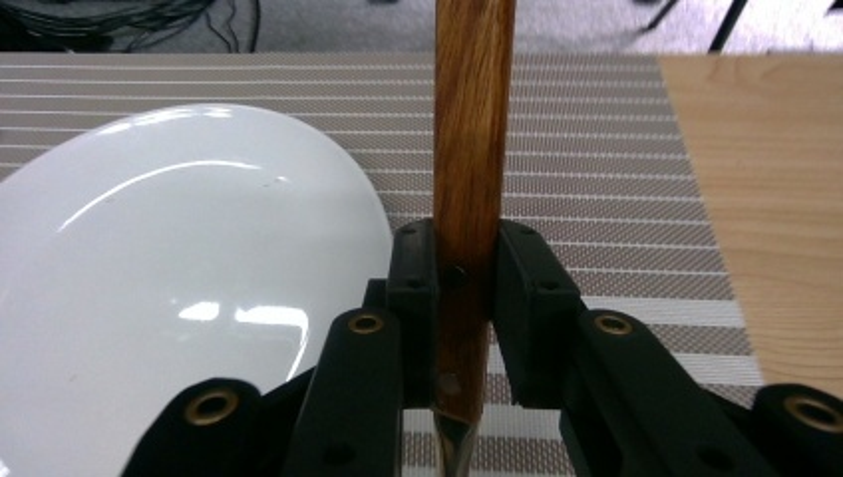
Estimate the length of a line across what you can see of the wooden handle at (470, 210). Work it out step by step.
Physical size ≈ 1.4 cm
Endpoints: (434, 210), (500, 211)
Apparent size = sqrt((500 - 434)^2 + (211 - 210)^2) = 66 px
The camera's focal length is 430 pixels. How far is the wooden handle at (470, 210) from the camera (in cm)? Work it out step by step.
Depth = focal length * physical size / apparent size = 430 * 1.4 / 66 = 9.1 cm
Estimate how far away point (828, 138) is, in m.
0.22
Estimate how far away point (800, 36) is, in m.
1.12
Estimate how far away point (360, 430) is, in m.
0.05
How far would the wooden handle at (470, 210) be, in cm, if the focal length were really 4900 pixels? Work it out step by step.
Depth = focal length * physical size / apparent size = 4900 * 1.4 / 66 = 103.9 cm
